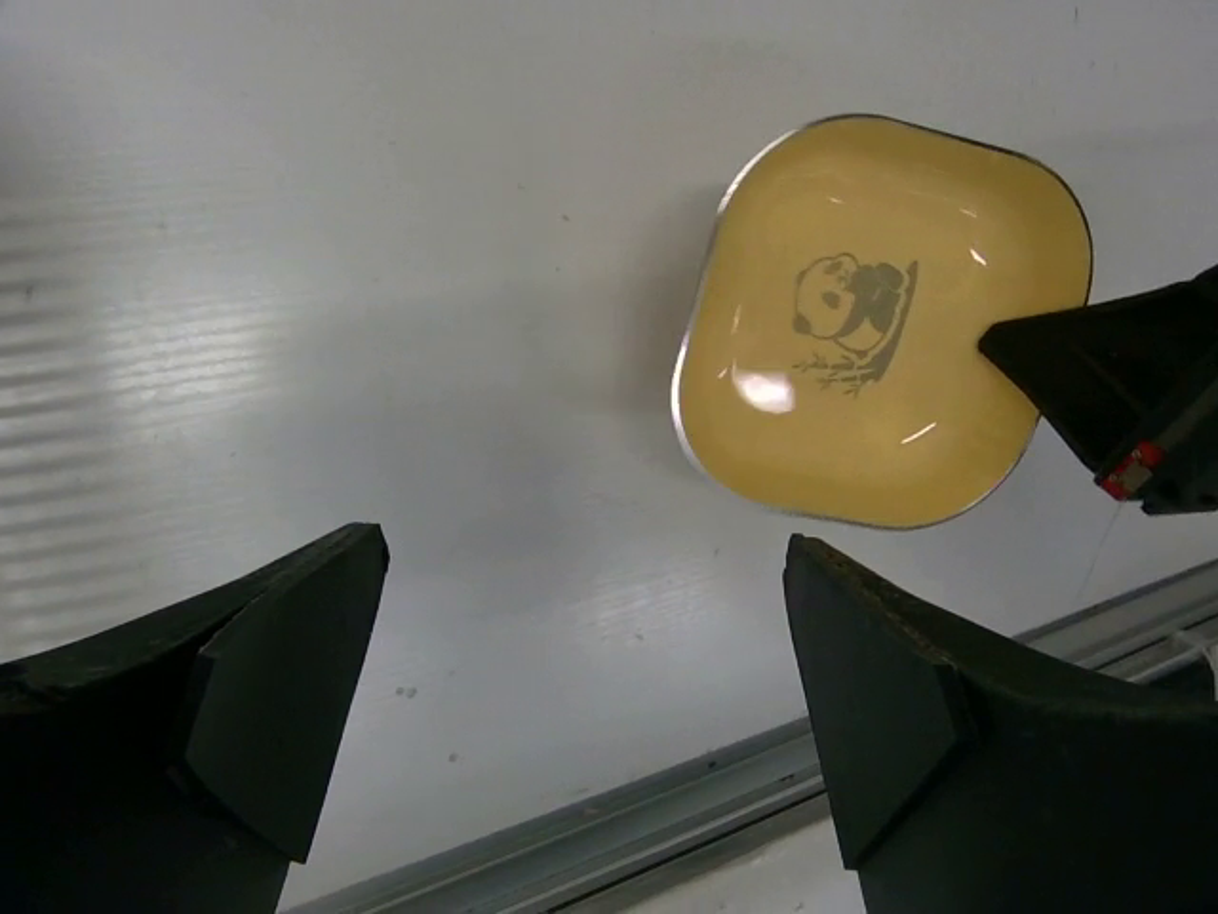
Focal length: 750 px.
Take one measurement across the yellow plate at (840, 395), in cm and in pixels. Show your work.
True span ≈ 14.4 cm
Edges: (831, 516), (936, 132)
Apparent span = √((936 - 831)² + (516 - 132)²) = 398 px
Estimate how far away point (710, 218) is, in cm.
35.9
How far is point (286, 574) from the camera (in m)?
0.114
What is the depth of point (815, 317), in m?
0.295
